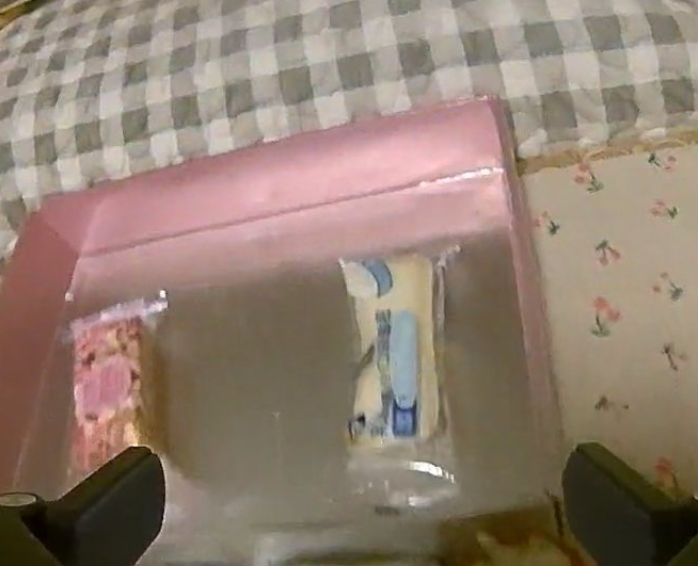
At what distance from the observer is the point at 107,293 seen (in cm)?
40.6

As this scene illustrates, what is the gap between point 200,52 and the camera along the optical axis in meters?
0.405

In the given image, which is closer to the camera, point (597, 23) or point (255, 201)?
point (597, 23)

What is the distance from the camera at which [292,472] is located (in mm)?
303

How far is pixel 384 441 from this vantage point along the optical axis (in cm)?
27.4

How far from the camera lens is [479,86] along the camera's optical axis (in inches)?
14.19

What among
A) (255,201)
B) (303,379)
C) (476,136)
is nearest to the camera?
(303,379)

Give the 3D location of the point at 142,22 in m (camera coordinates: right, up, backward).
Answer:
(-0.122, 0.153, -0.441)

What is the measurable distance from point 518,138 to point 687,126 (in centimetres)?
8.4

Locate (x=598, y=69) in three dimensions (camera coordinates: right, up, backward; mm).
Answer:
(116, 99, -349)

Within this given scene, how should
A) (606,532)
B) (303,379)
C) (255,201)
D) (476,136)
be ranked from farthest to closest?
(255,201) → (476,136) → (303,379) → (606,532)

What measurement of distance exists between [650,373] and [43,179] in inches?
12.94

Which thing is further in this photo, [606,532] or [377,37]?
[377,37]

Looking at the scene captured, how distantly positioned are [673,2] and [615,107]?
0.212 feet

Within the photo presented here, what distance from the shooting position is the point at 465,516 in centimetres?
22.8

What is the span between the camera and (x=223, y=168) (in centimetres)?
38.4

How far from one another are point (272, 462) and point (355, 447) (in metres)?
0.042

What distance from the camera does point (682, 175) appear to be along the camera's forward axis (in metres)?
0.337

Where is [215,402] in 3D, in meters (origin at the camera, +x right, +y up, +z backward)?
(-0.058, -0.052, -0.339)

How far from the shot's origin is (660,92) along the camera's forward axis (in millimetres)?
348

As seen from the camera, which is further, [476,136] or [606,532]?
[476,136]

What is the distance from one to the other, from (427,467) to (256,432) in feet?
0.273

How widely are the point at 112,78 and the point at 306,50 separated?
117 millimetres
